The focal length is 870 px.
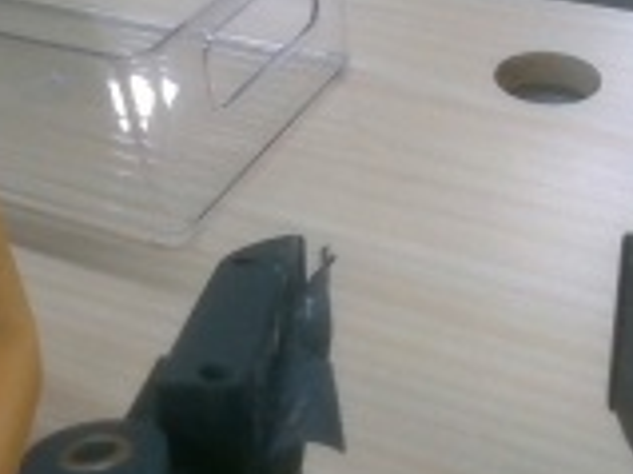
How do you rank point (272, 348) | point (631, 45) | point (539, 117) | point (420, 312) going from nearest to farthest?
point (272, 348), point (420, 312), point (539, 117), point (631, 45)

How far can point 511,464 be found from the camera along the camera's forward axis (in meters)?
0.239

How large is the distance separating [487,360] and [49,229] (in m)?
0.173

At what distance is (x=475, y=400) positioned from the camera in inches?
10.14

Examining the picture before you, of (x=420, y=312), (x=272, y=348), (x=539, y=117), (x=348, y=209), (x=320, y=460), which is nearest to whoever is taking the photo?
(x=272, y=348)

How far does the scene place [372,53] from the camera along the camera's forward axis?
425 mm

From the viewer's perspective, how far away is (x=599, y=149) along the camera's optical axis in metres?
0.353

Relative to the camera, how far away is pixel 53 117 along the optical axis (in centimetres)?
30.7

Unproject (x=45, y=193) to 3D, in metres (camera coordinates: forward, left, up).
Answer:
(0.334, 0.101, 0.016)

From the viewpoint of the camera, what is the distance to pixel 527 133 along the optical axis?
36.4 cm

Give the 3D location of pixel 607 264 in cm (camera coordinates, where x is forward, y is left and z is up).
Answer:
(29.9, -10.3, -1.0)

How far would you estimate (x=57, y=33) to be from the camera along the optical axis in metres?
0.464

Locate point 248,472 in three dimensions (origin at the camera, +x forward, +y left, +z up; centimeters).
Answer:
(7.4, 0.6, -2.0)

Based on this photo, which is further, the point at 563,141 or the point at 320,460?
the point at 563,141

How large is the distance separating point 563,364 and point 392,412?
0.185 feet

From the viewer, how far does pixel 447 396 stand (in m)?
0.260

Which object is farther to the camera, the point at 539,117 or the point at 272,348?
the point at 539,117

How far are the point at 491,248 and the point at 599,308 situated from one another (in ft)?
0.149

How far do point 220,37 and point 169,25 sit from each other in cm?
16.8

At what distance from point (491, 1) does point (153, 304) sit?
0.267m

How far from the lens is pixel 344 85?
1.327ft

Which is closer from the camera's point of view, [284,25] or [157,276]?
[157,276]

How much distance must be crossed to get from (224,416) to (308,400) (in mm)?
20
